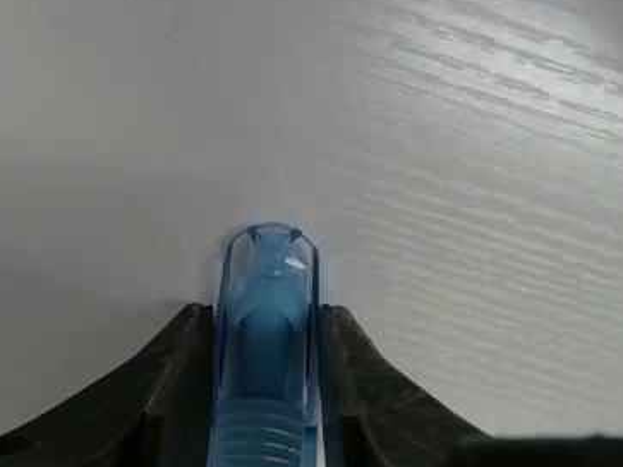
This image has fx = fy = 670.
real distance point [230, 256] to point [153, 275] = 0.018m
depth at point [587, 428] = 0.159m
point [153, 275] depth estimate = 0.150m
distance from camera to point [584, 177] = 0.153m
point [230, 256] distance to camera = 0.149m
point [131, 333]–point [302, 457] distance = 0.047m
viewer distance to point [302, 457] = 0.139m
